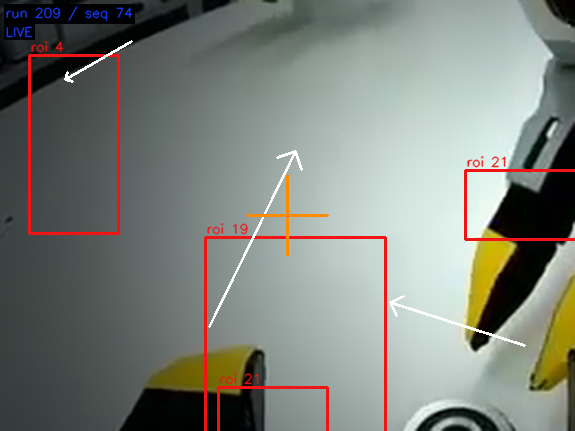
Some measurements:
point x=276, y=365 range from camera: 8.8 inches.
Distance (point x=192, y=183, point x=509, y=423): 12.6 inches.
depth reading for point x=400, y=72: 20.1 inches.
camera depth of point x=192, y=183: 16.0 inches.
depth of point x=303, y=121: 18.0 inches.
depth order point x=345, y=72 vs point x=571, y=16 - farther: Point x=345, y=72.
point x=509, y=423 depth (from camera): 5.7 inches.
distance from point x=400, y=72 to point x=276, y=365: 15.6 inches.
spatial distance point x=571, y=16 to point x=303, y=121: 13.4 inches.
